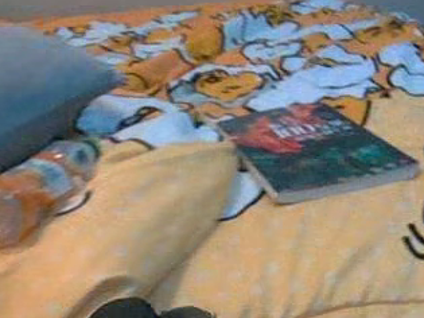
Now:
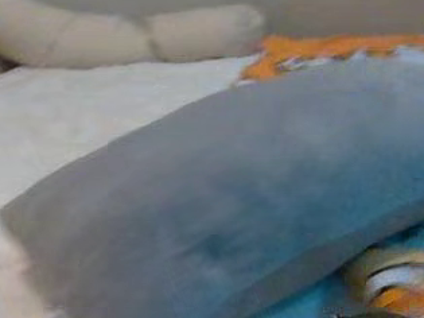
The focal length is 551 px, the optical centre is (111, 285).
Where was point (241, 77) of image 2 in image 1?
out of view
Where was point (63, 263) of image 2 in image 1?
out of view
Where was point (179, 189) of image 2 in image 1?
out of view
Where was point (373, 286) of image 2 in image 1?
hidden
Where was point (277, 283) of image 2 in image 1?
out of view
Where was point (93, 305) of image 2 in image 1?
out of view
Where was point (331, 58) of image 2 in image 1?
[40, 32]
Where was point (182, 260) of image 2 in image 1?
out of view
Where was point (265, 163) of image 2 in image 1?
out of view
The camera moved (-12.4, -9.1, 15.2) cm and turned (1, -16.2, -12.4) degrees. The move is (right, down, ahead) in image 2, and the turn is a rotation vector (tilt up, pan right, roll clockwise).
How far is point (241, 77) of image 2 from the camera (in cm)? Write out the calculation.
In image 1: out of view, so can't triangulate
Depth ≈ 107.3 cm
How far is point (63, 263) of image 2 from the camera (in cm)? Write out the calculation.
In image 1: out of view, so can't triangulate
Depth ≈ 37.8 cm
